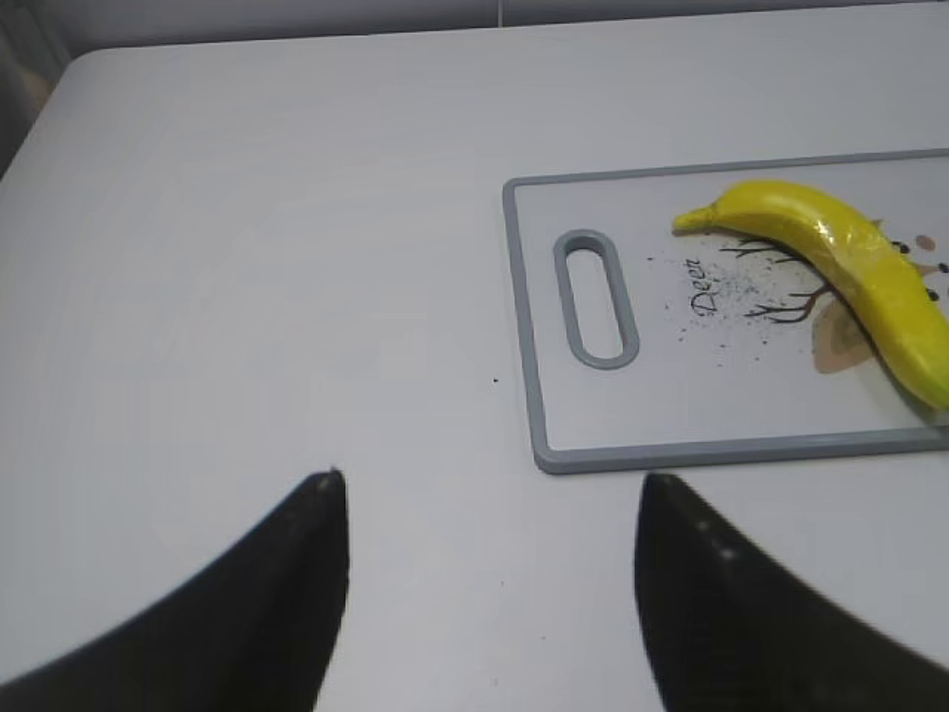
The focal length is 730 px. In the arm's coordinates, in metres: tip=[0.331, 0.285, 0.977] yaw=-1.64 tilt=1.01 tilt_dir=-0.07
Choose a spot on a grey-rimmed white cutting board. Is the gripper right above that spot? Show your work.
Grey-rimmed white cutting board: at (739, 362)
Going straight down, the gripper lands: below the image
Gap right in the image ≈ 0.139 m
Gap up in the image ≈ 0.184 m
Image right, in the arm's axes = (cos(yaw), sin(yaw)) = (cos(-1.64), sin(-1.64)) = (-0.069, -0.998)
Image up, in the arm's axes = (-sin(yaw), cos(yaw)) = (0.998, -0.069)
Move = gap right × image right + gap up × image up = 0.139 × (-0.069, -0.998) + 0.184 × (0.998, -0.069) = (0.174, -0.151) m
New position = tip + move = (0.331, 0.285) + (0.174, -0.151) = (0.505, 0.134) m
Distance to move = √(0.174² + (-0.151)²) = 0.230 m
Lined up (within 0.02 m)? 0.230 ≥ 0.02, so no
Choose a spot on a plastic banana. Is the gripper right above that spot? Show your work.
Plastic banana: at (795, 215)
Going straight down, the gripper lands: below the image
Gap right in the image ≈ 0.182 m
Gap up in the image ≈ 0.272 m
Image right, in the arm's axes = (cos(yaw), sin(yaw)) = (cos(-1.64), sin(-1.64)) = (-0.069, -0.998)
Image up, in the arm's axes = (-sin(yaw), cos(yaw)) = (0.998, -0.069)
Move = gap right × image right + gap up × image up = 0.182 × (-0.069, -0.998) + 0.272 × (0.998, -0.069) = (0.259, -0.200) m
New position = tip + move = (0.331, 0.285) + (0.259, -0.200) = (0.590, 0.085) m
Distance to move = √(0.259² + (-0.200)²) = 0.327 m
Lined up (within 0.02 m)? 0.327 ≥ 0.02, so no
